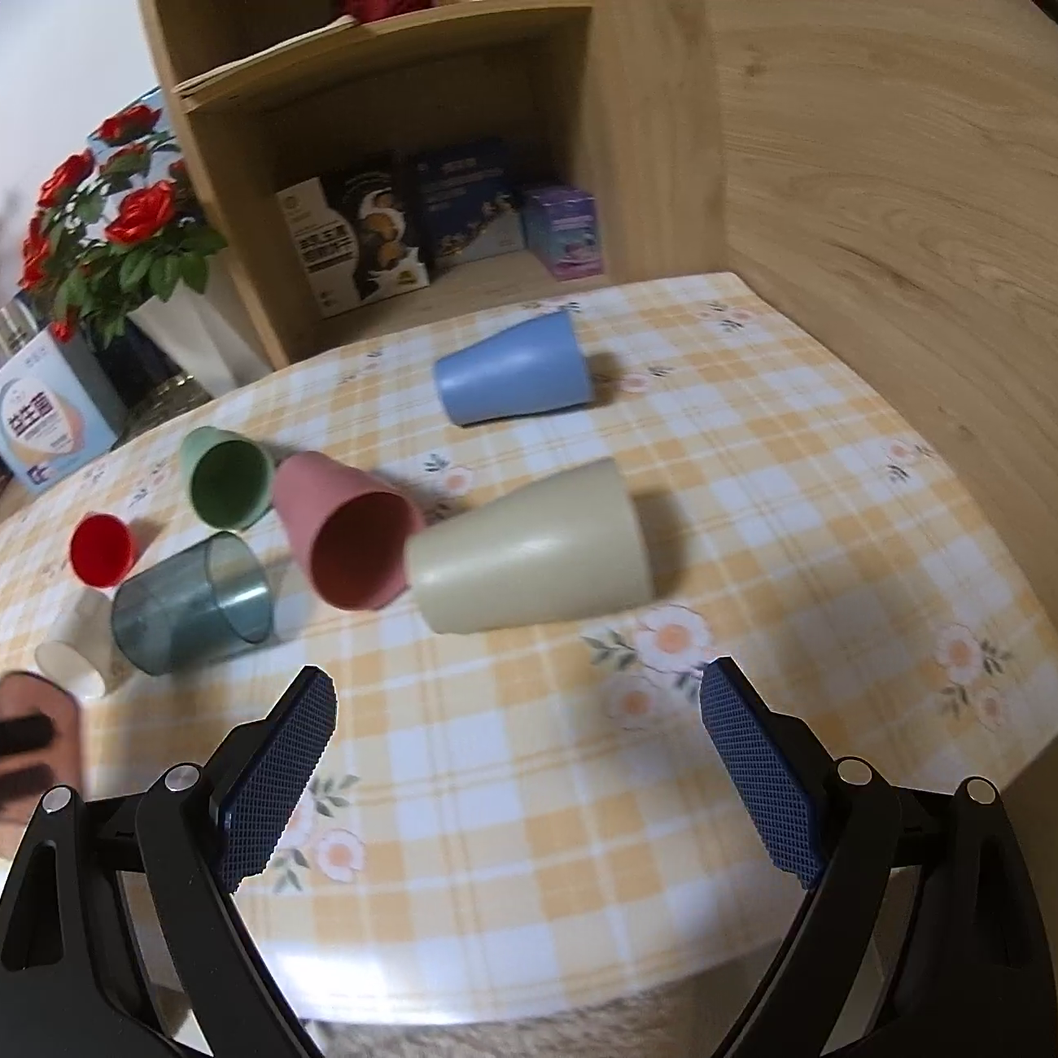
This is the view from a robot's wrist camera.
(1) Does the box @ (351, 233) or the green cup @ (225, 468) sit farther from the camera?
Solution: Looks like the box.
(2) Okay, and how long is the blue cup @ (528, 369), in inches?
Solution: About 4.0 in, I think.
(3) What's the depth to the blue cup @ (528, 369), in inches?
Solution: Close to 12.8 in.
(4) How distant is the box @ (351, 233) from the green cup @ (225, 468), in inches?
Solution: About 17.1 in apart.
